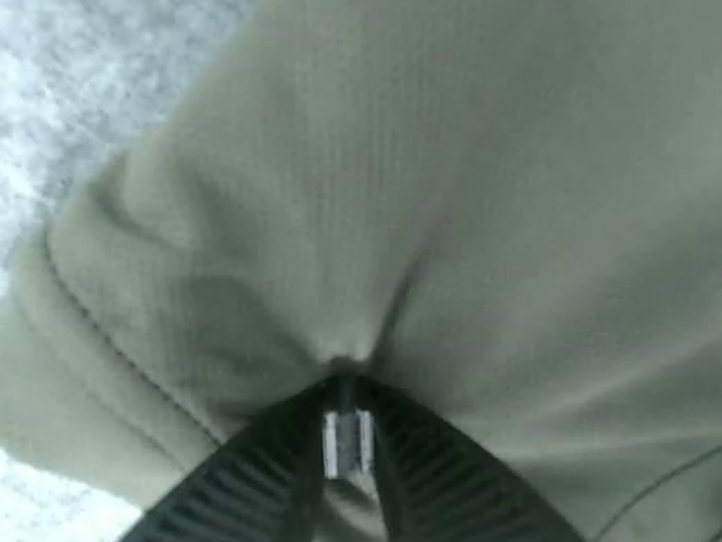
1. What is the distance between the camera and the olive shirt near (498, 162), in cm? Tell me briefly.
The depth is 9.7 cm.
2. Nearer to camera: the point at (274, 521), or the point at (506, 374)? Tell me briefly.
Looks like the point at (274, 521).
3. Give the 3D distance separating the olive shirt near (498, 162) and the point at (274, 521). I need it in cm. Tell me briefly.
I get 6.3 cm.
4. Guess how far the point at (226, 346) is from the lens. I need it in cm. Tell me briefly.
About 10.8 cm.
5. Along the viewing direction, how far away is the point at (179, 217), in cm? Tell me briefly.
It's about 9.4 cm away.
6. Let me check the distance from the point at (226, 346) to the point at (179, 217). I need it in cm. Tell me briefly.
Around 2.5 cm.
7. Less than 20 cm between the lens and the point at (115, 4)? Write 1 for yes and 0 for no.
1
